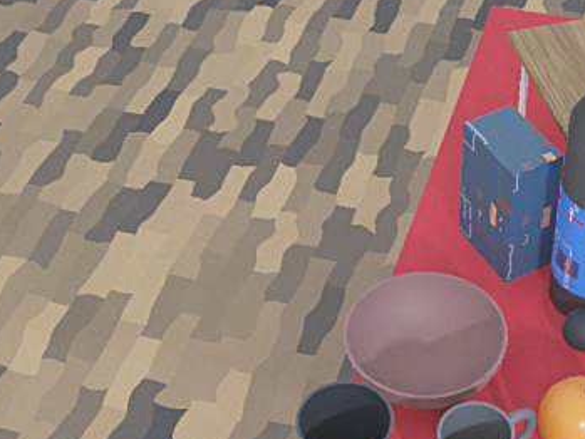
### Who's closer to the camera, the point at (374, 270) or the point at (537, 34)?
The point at (537, 34).

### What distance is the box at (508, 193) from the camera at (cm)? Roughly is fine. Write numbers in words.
One hundred thirteen centimetres.

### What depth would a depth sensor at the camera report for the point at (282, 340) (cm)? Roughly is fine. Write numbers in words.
Two hundred six centimetres.

